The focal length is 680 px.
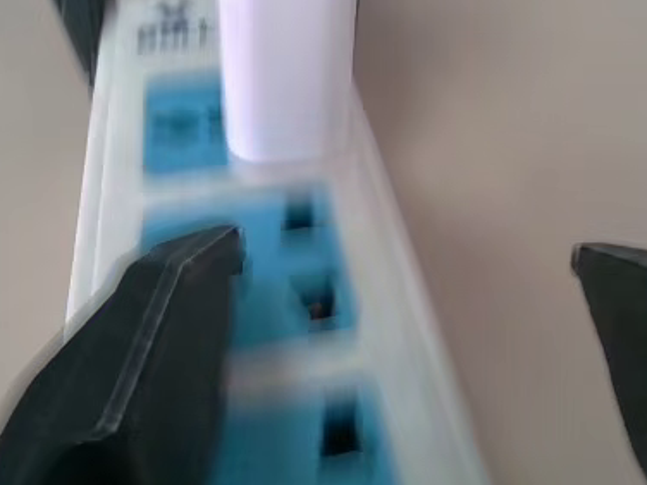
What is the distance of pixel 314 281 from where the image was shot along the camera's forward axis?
11.8 cm

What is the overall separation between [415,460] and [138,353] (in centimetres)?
4.9

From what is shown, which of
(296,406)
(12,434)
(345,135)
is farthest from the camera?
(345,135)

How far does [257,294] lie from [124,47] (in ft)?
0.271

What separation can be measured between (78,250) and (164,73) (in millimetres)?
55

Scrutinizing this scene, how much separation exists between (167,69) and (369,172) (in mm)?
56

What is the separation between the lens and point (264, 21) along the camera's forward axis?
0.112m

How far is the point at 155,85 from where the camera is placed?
153 mm

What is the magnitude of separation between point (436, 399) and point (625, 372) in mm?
29

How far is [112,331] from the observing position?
6.9 centimetres

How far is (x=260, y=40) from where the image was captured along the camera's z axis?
4.53 inches

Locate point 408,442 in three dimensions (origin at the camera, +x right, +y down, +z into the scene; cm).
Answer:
(1.2, 2.9, 10.0)

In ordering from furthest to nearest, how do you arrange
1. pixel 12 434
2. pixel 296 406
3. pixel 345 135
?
pixel 345 135 > pixel 296 406 > pixel 12 434

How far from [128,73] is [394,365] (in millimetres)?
94

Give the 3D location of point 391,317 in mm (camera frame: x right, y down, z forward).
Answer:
(11, 12, 114)

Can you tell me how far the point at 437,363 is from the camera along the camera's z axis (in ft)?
0.356

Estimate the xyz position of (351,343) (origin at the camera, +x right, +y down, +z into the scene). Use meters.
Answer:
(0.005, 0.016, 0.110)

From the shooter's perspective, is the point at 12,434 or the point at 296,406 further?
the point at 296,406

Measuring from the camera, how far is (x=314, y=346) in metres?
0.108

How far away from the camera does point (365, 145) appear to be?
0.460ft

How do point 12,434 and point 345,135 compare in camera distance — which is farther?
point 345,135

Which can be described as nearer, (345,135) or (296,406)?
(296,406)

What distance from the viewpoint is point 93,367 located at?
0.214 ft
